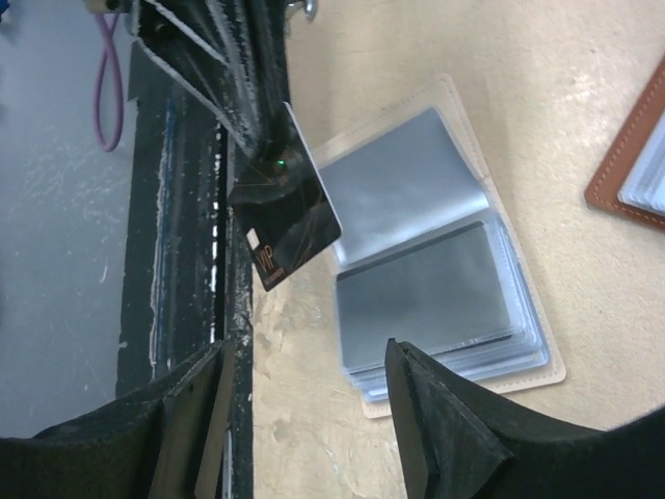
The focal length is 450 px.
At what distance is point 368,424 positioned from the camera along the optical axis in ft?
0.821

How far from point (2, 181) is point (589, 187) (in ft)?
2.231

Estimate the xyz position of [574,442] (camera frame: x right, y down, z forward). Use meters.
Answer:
(0.023, 0.019, 0.044)

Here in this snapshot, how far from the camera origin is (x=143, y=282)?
1.227 feet

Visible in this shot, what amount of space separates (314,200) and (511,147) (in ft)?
0.407

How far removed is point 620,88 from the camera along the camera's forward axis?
0.692ft

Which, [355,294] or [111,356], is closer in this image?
[355,294]

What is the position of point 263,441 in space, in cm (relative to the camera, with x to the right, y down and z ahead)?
(-4.5, 12.4, 28.8)

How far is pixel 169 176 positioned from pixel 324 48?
0.552 ft

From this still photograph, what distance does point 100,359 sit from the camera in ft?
1.275

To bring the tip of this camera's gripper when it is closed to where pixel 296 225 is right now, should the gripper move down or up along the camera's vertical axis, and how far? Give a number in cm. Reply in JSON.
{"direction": "up", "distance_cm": 4.7}

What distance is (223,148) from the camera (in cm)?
35.8

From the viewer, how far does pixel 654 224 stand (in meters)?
0.192

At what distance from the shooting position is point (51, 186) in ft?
1.643

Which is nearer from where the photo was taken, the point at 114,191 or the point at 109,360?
the point at 109,360

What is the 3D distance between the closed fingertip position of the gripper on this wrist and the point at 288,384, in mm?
148

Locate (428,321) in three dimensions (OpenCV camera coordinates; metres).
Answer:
(0.045, 0.034, 0.215)

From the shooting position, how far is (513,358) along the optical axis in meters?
0.200

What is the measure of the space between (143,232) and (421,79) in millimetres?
261

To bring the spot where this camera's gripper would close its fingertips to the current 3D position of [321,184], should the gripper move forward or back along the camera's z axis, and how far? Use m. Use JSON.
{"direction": "forward", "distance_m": 0.019}

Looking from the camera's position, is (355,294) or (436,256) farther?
(355,294)

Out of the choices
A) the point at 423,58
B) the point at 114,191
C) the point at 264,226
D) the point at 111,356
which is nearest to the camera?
the point at 264,226

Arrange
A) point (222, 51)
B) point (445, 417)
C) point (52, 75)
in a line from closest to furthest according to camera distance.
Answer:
point (445, 417) → point (222, 51) → point (52, 75)

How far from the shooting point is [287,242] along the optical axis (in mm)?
182

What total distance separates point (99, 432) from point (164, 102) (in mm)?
390

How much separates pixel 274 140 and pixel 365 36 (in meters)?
0.164

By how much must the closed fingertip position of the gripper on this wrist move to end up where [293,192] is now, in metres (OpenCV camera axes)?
(-0.007, -0.059, 0.026)
